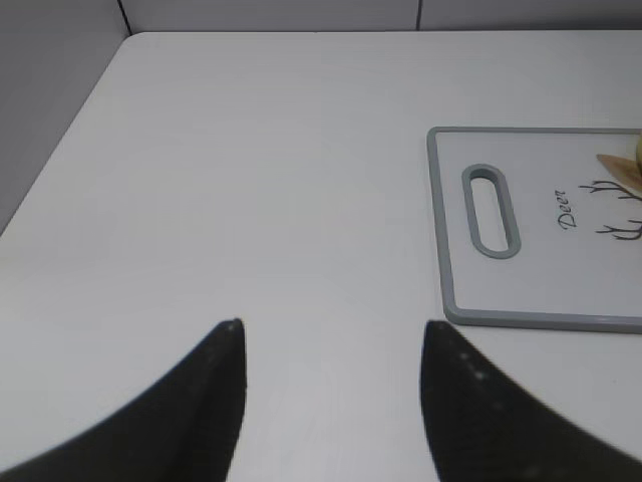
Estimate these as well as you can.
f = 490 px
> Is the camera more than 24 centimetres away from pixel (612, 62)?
yes
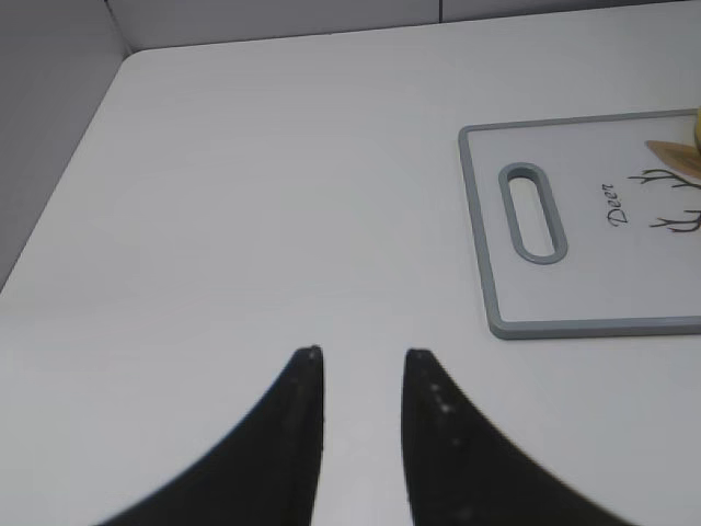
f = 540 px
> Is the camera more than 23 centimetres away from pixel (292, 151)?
yes
